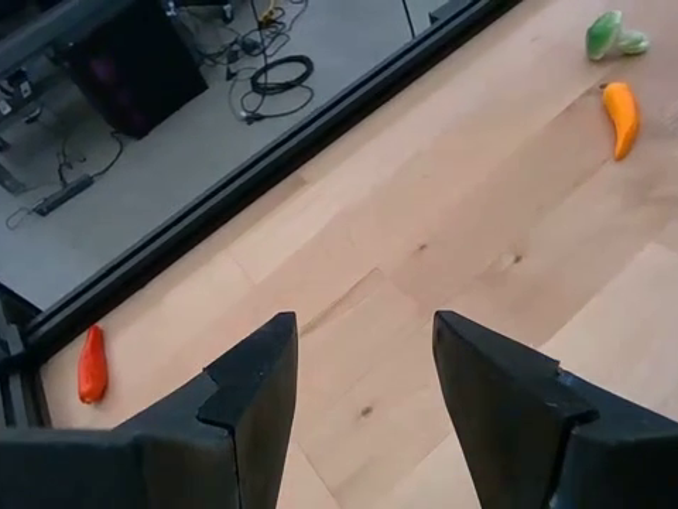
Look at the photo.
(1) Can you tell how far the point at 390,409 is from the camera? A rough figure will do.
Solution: Approximately 21 cm
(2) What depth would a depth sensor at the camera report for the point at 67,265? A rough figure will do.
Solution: Approximately 172 cm
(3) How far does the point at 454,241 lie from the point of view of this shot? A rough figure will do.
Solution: Approximately 26 cm
